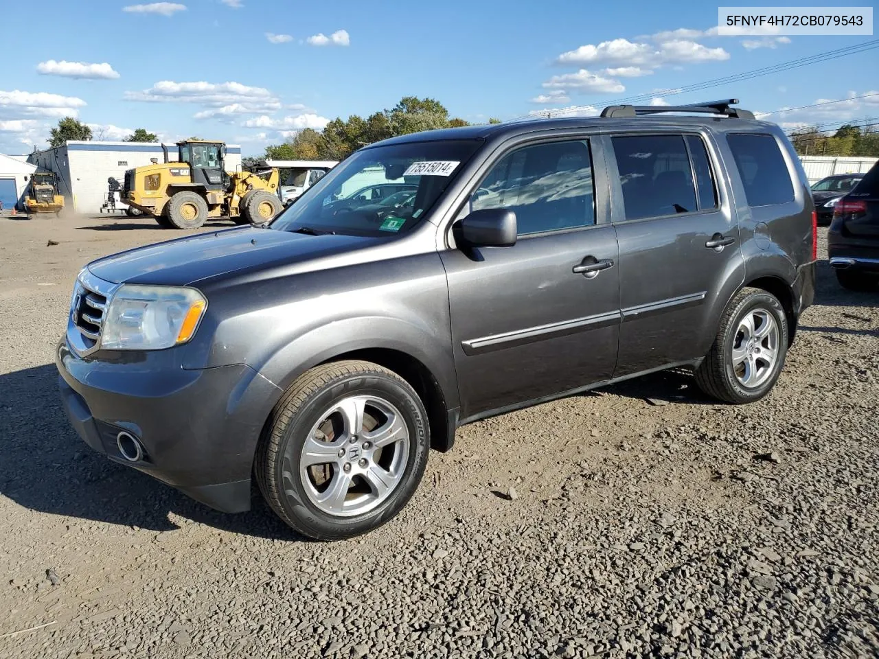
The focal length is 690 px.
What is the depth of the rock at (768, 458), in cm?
381.6
